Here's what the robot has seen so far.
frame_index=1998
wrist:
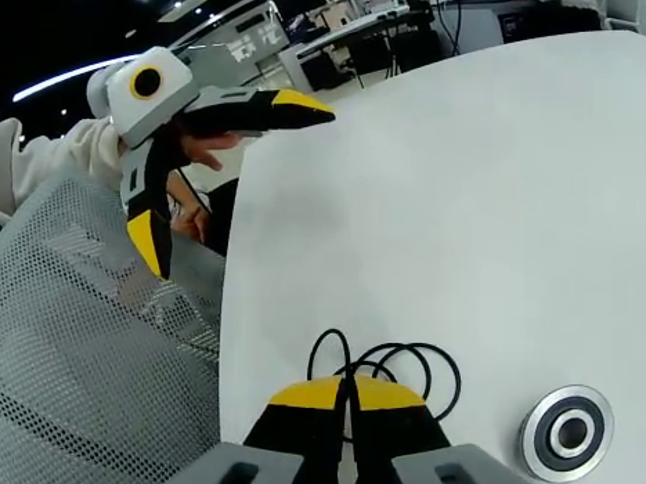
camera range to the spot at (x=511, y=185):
18 centimetres
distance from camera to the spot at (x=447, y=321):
14 centimetres
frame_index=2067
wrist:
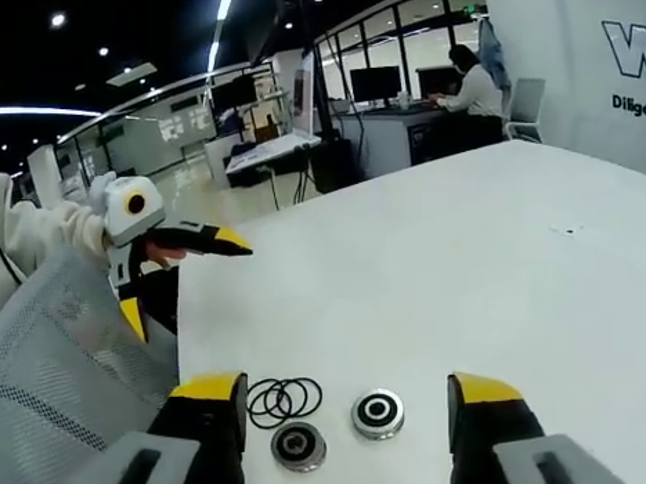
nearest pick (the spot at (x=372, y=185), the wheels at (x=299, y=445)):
The wheels at (x=299, y=445)
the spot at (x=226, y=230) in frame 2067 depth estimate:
36 centimetres
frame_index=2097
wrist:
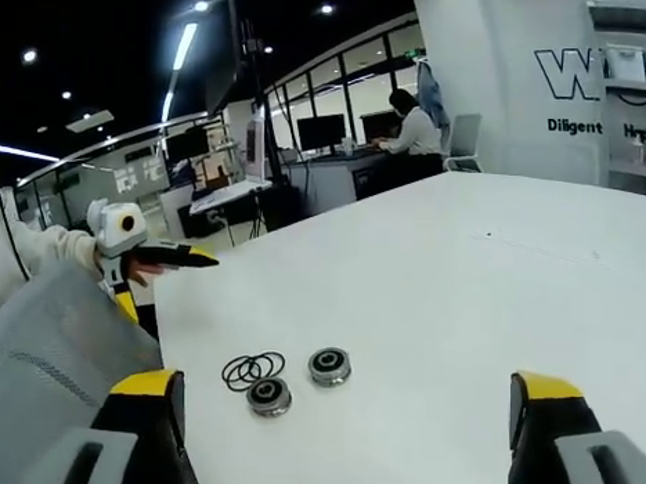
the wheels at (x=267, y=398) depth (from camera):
24 centimetres
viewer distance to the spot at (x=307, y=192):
281 centimetres
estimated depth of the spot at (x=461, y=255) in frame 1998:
16 centimetres
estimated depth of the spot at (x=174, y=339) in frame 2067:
35 centimetres
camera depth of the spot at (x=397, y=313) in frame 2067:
31 centimetres
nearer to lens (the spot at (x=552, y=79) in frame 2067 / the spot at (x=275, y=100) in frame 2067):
The spot at (x=552, y=79) in frame 2067
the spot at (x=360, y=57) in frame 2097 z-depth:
363 centimetres
